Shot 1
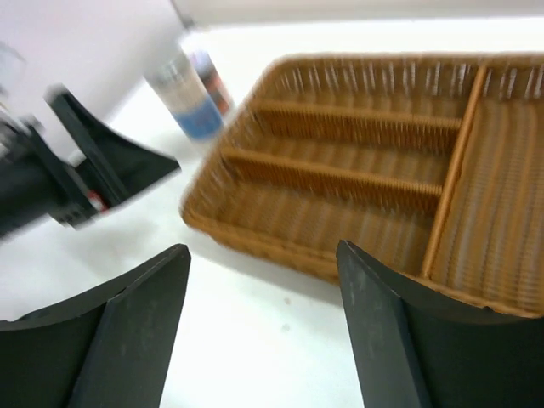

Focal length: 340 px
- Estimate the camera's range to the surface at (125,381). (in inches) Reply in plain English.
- Looks like 3.4 inches.
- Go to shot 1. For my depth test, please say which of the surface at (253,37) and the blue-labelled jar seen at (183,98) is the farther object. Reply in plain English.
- The surface at (253,37) is the farther one.
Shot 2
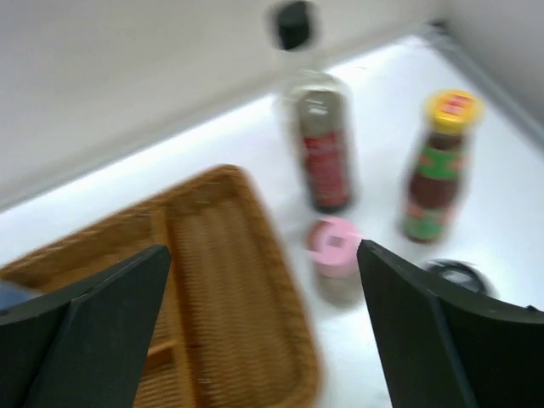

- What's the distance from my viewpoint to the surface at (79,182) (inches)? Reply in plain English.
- The depth is 22.8 inches.
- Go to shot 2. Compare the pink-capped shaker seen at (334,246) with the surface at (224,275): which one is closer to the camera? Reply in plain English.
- the pink-capped shaker seen at (334,246)
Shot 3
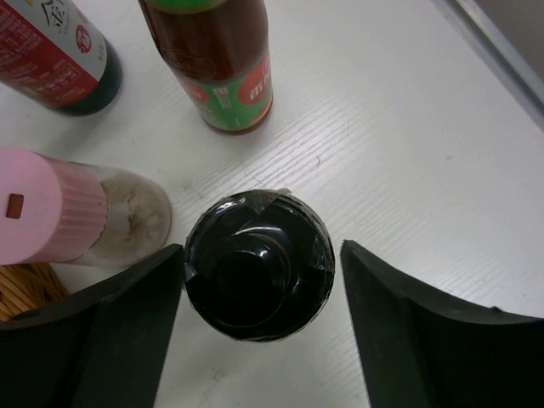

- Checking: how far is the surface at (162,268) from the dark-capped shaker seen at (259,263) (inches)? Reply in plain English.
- I get 1.6 inches.
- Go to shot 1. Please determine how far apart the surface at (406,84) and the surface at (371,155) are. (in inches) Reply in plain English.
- The distance is about 4.3 inches.
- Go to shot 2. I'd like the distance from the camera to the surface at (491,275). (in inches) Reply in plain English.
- Approximately 13.5 inches.
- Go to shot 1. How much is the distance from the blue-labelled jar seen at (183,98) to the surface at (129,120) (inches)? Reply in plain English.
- Looks like 11.4 inches.
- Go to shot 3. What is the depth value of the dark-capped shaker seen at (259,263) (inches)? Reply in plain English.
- I'd estimate 4.0 inches.
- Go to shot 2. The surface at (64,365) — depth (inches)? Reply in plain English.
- Somewhere near 3.0 inches.
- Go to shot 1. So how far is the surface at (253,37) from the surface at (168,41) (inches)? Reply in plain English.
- Roughly 10.9 inches.
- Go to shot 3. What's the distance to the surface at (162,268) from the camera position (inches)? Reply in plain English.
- 4.8 inches from the camera.
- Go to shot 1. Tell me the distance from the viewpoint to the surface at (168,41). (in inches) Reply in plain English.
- I'd estimate 32.7 inches.
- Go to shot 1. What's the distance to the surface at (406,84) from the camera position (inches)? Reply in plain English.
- I'd estimate 16.8 inches.
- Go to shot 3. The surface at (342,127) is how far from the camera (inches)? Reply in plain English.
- Looks like 9.3 inches.
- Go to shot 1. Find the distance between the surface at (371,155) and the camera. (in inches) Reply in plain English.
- Looks like 16.1 inches.
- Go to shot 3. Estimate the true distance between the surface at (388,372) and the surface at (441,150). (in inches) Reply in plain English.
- 7.5 inches
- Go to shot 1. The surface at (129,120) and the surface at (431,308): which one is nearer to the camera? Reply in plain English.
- Should be the surface at (431,308).
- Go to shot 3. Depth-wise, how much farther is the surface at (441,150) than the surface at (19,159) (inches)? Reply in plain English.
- 4.3 inches, approximately.
